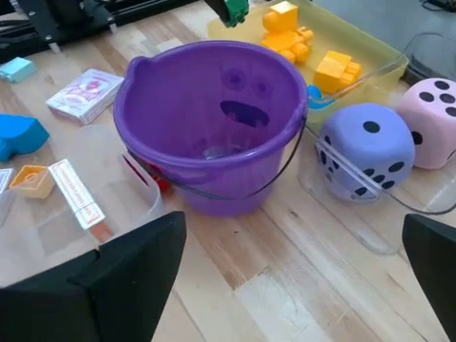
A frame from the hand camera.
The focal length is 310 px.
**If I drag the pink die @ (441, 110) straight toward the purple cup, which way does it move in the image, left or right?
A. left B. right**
A

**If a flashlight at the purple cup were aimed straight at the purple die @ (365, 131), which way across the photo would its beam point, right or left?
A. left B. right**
B

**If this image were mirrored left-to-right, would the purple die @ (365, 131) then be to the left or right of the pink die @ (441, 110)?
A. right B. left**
A

